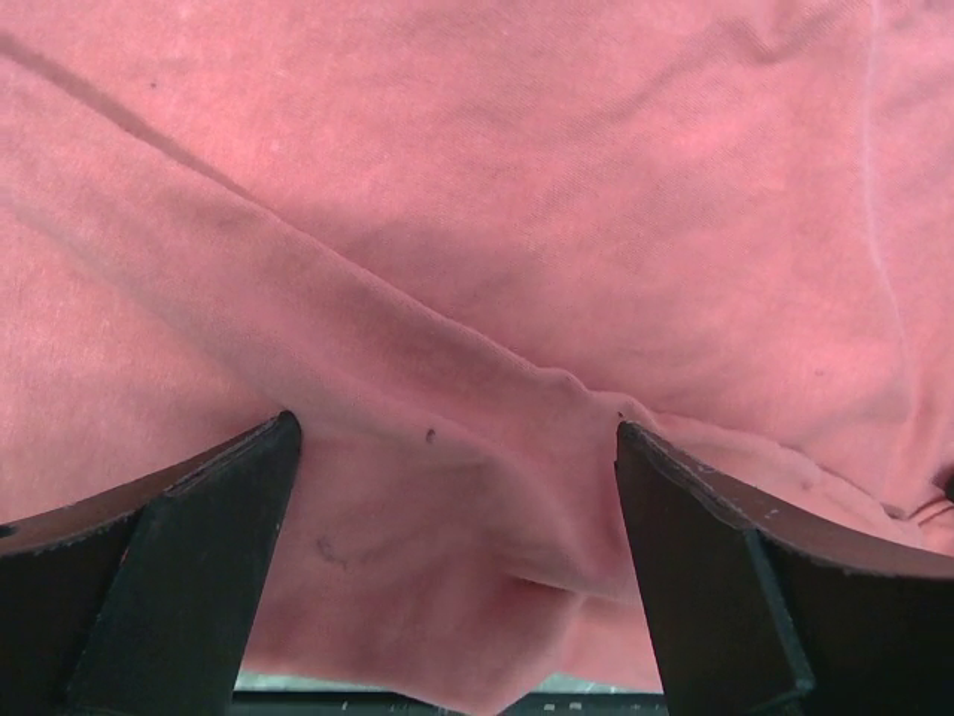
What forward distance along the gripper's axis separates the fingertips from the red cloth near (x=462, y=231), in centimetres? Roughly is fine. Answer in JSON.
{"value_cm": 4}
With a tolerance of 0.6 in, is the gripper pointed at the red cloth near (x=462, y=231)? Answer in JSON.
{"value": false}
